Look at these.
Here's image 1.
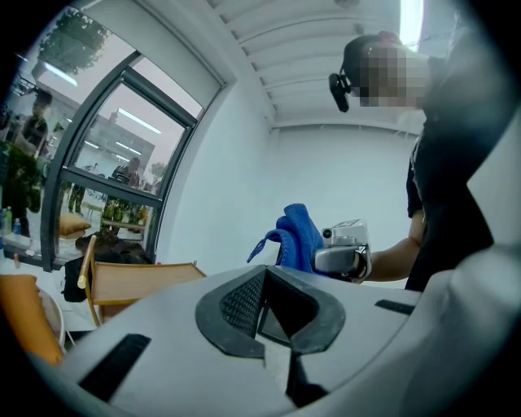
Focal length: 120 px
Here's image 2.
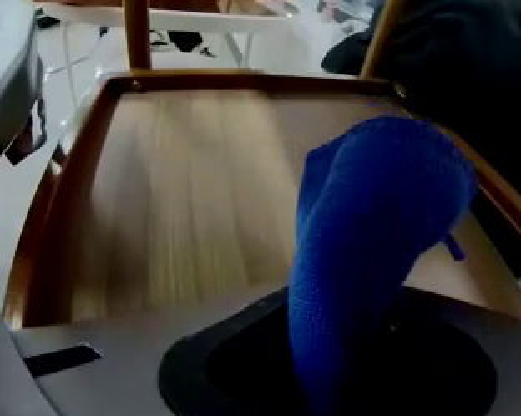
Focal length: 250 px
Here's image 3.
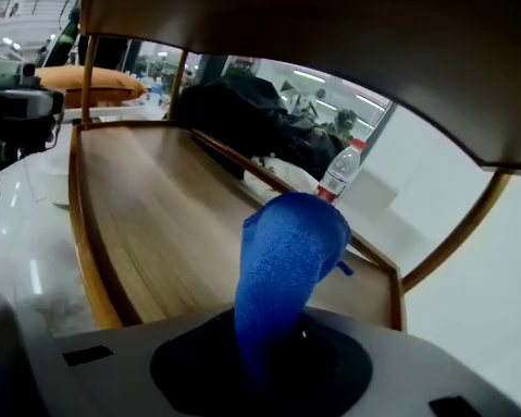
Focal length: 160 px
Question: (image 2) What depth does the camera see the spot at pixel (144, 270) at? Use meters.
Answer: 0.12 m from the camera.

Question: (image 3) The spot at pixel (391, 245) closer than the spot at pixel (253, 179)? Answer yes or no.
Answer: Yes.

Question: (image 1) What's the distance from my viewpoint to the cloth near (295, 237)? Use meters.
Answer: Roughly 0.13 m from the viewpoint.

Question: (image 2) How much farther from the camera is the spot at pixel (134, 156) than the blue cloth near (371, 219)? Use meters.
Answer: Close to 0.09 m.

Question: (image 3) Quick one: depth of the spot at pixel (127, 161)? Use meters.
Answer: It's about 0.23 m away.

